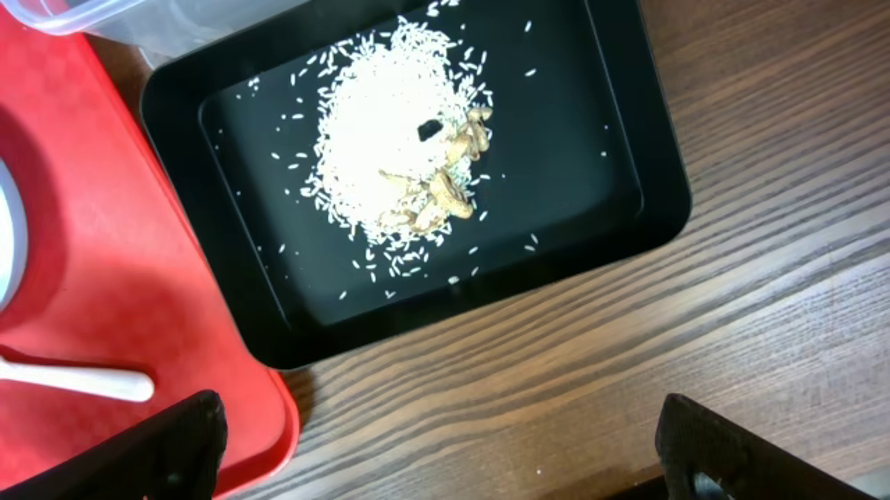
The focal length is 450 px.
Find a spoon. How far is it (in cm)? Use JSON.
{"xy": [106, 382], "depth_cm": 31.1}
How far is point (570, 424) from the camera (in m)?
0.312
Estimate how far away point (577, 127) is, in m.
0.274
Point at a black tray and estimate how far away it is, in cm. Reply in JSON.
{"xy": [601, 202], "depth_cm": 28.2}
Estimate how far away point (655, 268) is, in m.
0.290
